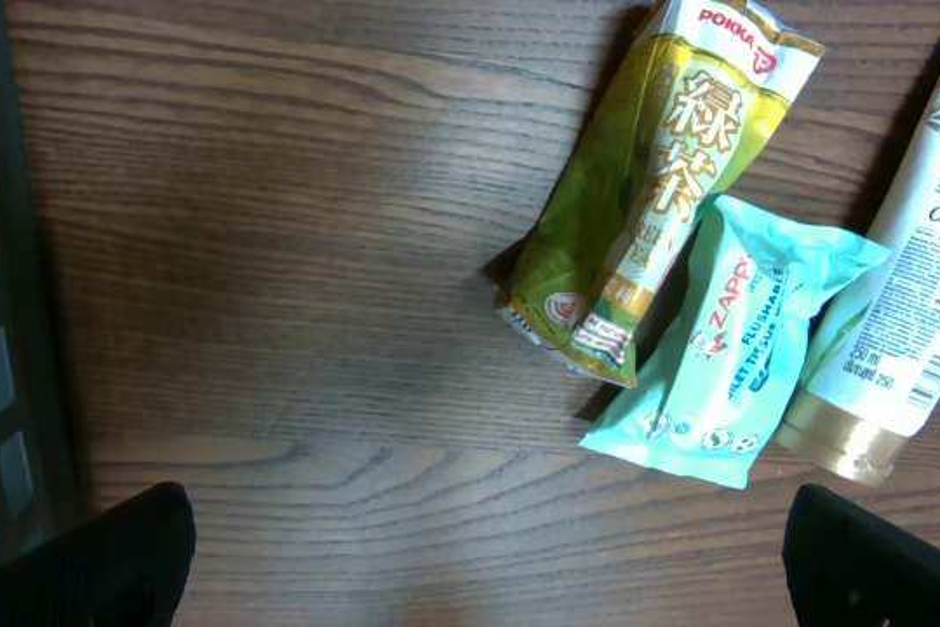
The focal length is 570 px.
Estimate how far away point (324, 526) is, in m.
0.262
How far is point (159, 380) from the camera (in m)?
0.234
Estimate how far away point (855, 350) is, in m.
0.223
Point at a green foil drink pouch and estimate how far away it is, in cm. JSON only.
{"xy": [714, 70], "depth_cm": 17.2}
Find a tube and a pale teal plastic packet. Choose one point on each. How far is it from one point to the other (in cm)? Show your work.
Tube: at (907, 316), depth ~ 21.6 cm
Pale teal plastic packet: at (688, 425), depth ~ 23.2 cm
Difference across the image ~ 9.1 cm
Depth difference = 23.2 - 21.6 = 1.6 cm
Distance = sqrt(difference across the image**2 + depth difference**2) = sqrt(9.1**2 + 1.6**2) = 9.2 cm
